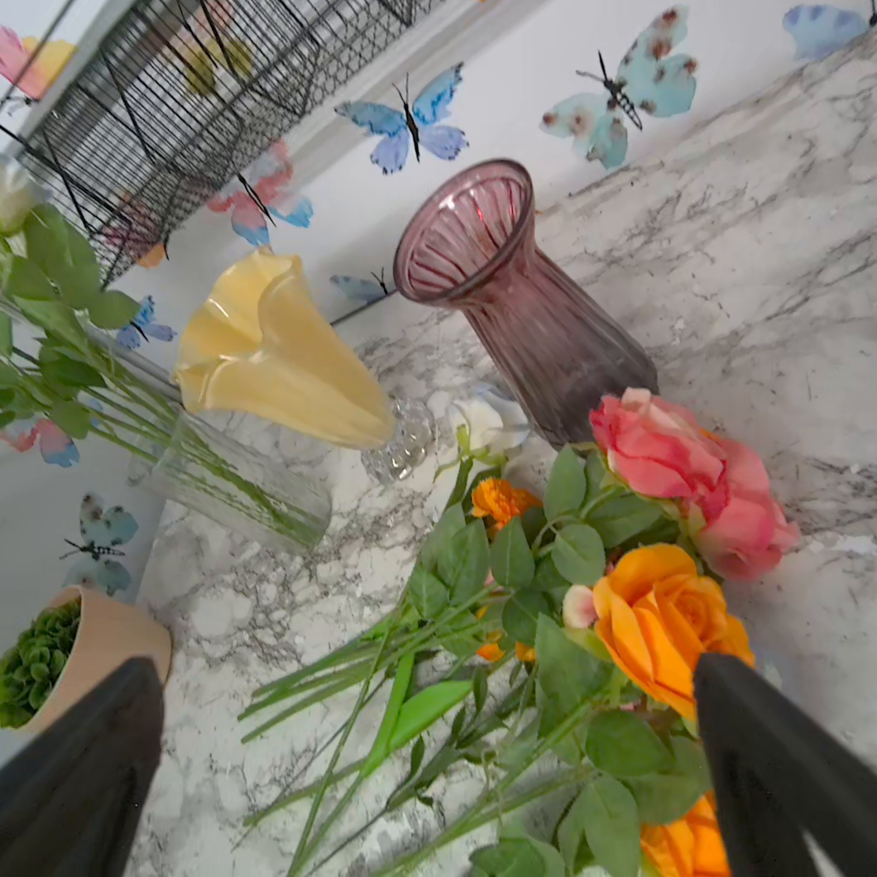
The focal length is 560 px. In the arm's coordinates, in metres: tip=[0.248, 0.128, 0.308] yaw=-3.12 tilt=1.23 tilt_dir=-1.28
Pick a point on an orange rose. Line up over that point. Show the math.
Orange rose: at (663, 625)
Going straight down, the gripper lands at: (774, 804)
Offset right in the image ≈ -0.006 m
Offset up in the image ≈ 0.059 m
Image right, in the arm's axes = (cos(yaw), sin(yaw)) = (cos(-3.12), sin(-3.12)) = (-1.000, -0.022)
Image up, in the arm's axes = (-sin(yaw), cos(yaw)) = (0.022, -1.000)
Move = offset right * image right + offset up * image up = -0.006 * (-1.000, -0.022) + 0.059 * (0.022, -1.000) = (0.007, -0.059) m
Goal = tip + move = (0.248, 0.128) + (0.007, -0.059) = (0.255, 0.069) m
Distance to move = sqrt(0.007^2 + (-0.059)^2) = 0.059 m
Already lined up (within 0.02 m)? 0.059 >= 0.02, so no
